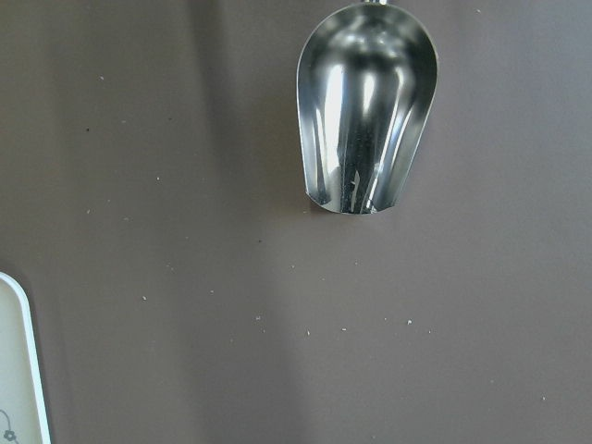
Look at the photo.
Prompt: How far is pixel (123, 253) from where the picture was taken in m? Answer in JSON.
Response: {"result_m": 0.352}

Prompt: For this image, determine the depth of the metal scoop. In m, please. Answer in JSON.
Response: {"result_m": 0.311}

